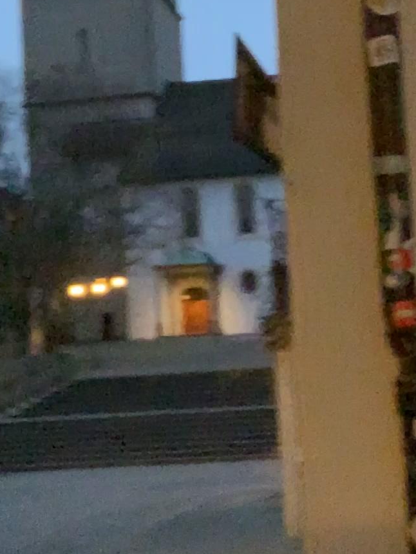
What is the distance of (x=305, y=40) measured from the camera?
2877 mm

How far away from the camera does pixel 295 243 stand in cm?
288

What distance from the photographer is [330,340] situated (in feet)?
9.22

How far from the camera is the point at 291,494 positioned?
9.25ft

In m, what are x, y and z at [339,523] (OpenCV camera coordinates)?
(0.35, 0.67, 2.78)

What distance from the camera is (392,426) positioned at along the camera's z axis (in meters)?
2.77

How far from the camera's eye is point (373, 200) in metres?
2.78

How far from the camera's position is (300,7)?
2909 mm

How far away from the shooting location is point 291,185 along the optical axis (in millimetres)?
2897

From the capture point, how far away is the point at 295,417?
282cm
